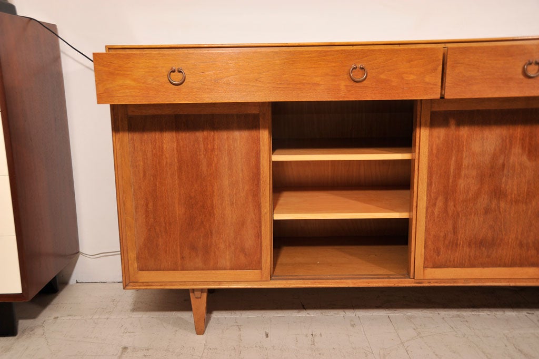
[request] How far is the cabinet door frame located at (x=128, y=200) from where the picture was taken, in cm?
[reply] Around 161.7 centimetres.
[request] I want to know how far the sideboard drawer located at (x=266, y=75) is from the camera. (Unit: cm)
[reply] Roughly 148.4 centimetres from the viewpoint.
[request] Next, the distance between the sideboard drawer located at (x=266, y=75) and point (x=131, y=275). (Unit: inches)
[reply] About 27.6 inches.
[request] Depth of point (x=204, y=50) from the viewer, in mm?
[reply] Approximately 1491 millimetres.
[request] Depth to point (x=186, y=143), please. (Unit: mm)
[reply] Depth: 1596 millimetres.
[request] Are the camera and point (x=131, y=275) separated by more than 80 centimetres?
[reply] yes
